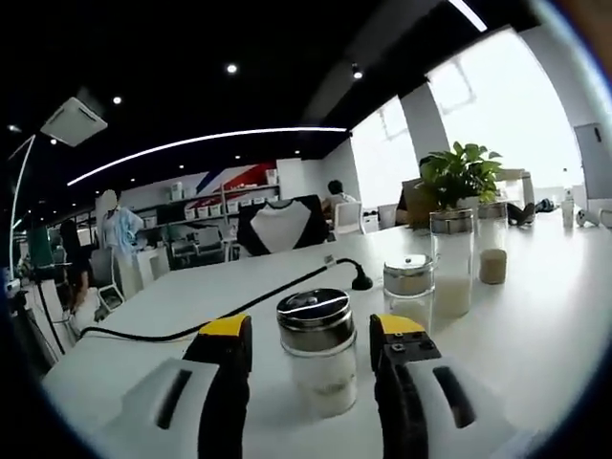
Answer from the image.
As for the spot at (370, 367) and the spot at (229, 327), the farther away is the spot at (370, 367).
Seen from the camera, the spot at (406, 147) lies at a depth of 268.7 centimetres.
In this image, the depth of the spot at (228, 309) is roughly 30.6 centimetres.
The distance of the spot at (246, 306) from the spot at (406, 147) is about 318.5 centimetres.
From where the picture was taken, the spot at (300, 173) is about 507.7 centimetres away.
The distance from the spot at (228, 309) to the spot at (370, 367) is 25.9 centimetres.
